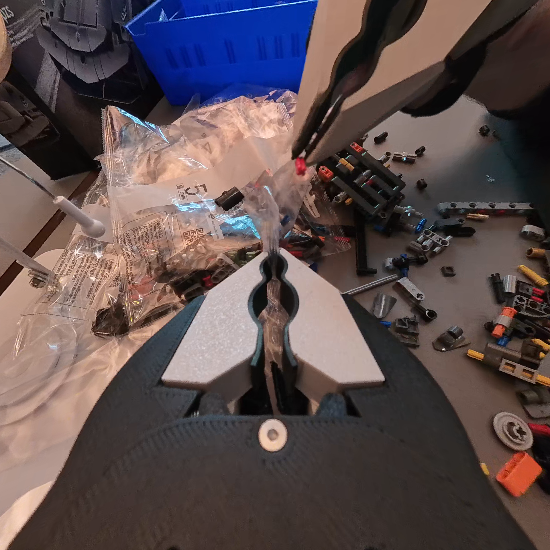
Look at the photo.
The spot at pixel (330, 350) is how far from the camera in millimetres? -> 72 mm
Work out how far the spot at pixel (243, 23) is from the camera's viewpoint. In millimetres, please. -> 296 mm
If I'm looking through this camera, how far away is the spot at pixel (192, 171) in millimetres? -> 238 mm
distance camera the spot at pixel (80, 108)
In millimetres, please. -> 300 mm
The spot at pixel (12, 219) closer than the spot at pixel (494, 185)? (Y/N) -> N
